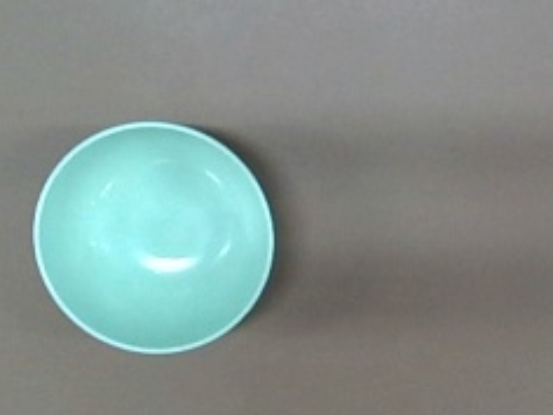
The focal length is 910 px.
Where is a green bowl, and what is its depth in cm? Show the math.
Position in the image: (151, 216)
Opposite edges: (33, 237), (272, 237)
Size in the image = 272 - 33 = 239 px
Real size ~ 13.6 cm
Depth = focal length * real size / size in the image = 910 * 13.6 / 239 = 51.8 cm
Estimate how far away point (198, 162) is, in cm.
54.3
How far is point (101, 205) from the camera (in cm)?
54.5
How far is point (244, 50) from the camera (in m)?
0.545
